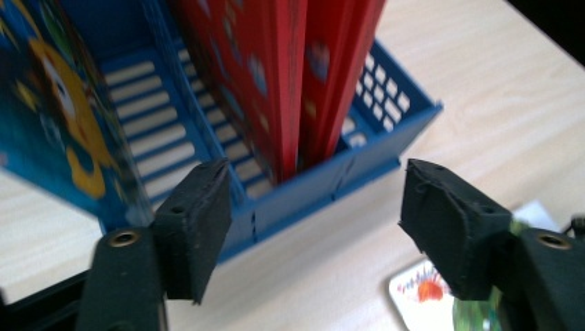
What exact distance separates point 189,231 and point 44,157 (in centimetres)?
9.3

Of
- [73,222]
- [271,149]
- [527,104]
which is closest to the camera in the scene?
[271,149]

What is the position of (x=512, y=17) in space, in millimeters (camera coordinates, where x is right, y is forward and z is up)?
(328, 437, 219)

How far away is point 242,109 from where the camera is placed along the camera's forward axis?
220 mm

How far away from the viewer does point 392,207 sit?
291mm

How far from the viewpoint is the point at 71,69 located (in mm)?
203

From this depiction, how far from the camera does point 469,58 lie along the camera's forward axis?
39.2 cm

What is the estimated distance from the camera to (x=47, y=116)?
134mm

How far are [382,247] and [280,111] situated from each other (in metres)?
0.190

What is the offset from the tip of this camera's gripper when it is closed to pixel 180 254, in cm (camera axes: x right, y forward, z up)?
(-3.5, -4.7, -1.3)

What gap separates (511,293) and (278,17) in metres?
0.093

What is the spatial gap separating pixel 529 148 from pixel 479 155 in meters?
0.065

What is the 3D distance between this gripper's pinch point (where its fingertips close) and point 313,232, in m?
0.171

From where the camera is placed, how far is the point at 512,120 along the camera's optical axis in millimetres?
351

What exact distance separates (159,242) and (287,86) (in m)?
0.083

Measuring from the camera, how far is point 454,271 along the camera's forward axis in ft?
0.229

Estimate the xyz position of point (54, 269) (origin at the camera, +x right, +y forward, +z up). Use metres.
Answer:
(-0.192, 0.241, -0.085)

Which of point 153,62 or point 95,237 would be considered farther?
point 153,62

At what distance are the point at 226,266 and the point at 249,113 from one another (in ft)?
0.437

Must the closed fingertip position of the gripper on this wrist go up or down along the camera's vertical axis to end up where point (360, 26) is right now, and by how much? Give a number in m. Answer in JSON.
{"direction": "up", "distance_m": 0.058}

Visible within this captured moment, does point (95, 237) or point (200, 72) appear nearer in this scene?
point (95, 237)

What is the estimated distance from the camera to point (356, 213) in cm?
28.5

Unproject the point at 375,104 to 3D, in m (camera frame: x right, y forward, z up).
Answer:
(0.085, 0.299, 0.061)

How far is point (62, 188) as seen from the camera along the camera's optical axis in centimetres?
12.7

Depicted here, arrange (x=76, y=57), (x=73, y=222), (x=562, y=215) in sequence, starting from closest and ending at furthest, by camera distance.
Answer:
(x=76, y=57) < (x=73, y=222) < (x=562, y=215)

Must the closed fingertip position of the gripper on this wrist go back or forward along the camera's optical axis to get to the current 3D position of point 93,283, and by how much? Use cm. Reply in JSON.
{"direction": "back", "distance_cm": 6.2}

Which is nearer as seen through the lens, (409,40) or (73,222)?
(73,222)
